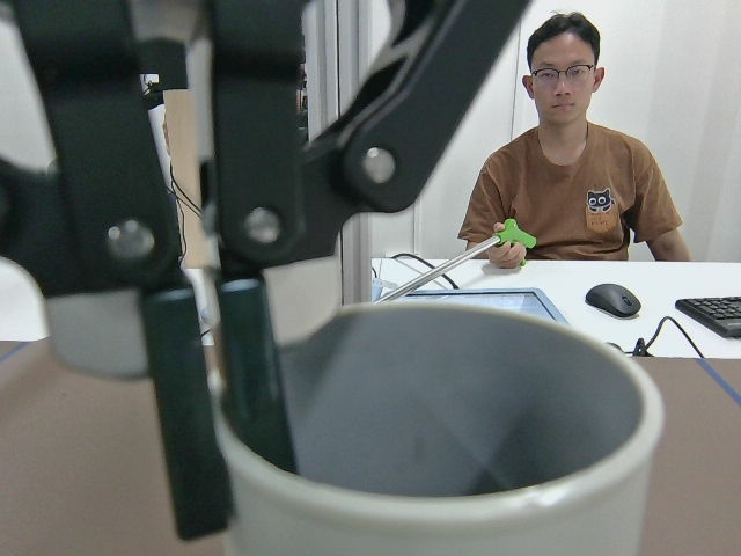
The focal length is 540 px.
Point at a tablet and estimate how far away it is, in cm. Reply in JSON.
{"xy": [521, 300], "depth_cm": 97.0}
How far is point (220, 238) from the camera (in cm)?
8.0
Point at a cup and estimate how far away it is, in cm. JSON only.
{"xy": [461, 431], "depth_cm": 14.7}
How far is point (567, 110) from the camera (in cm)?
138.2
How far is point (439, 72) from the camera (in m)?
0.085
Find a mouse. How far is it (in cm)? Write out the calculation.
Location: (616, 300)
Edge pixels: (592, 288), (637, 311)
Size in the image = sqrt((637 - 592)^2 + (311 - 288)^2) = 51 px
Actual size: about 9.3 cm
Depth = focal length * actual size / size in the image = 540 * 9.3 / 51 = 98.5 cm
